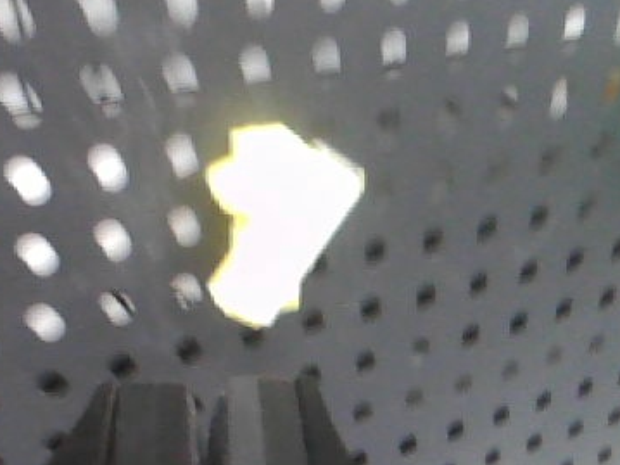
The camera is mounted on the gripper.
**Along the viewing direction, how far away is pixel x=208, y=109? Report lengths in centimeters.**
17.3 cm, roughly.

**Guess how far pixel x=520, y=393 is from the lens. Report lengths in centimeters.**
Looks like 25.5 cm.

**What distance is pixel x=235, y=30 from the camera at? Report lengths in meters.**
It's roughly 0.168 m from the lens.

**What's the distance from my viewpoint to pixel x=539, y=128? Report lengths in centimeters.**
Maybe 21.3 cm.

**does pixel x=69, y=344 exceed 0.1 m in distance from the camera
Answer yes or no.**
Yes

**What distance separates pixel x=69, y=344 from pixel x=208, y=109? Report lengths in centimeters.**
Roughly 5.9 cm in a straight line.

